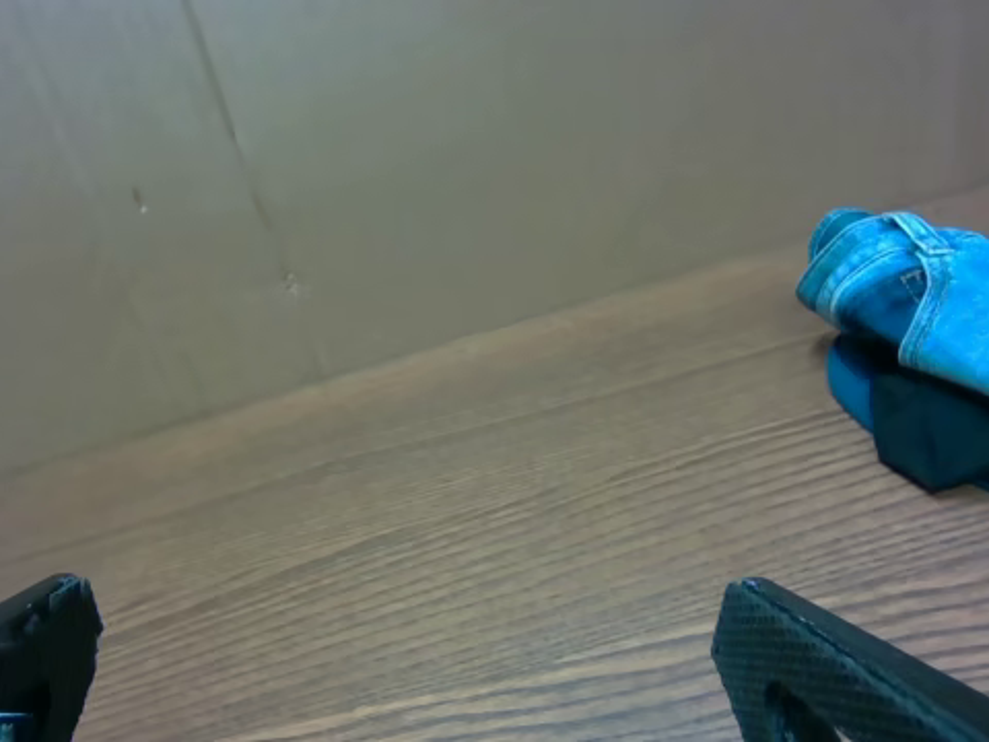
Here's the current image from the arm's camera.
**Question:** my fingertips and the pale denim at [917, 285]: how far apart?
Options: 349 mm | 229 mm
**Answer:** 349 mm

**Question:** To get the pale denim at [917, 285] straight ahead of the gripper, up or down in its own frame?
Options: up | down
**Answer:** down

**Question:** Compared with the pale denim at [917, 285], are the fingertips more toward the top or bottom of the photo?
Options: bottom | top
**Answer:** bottom

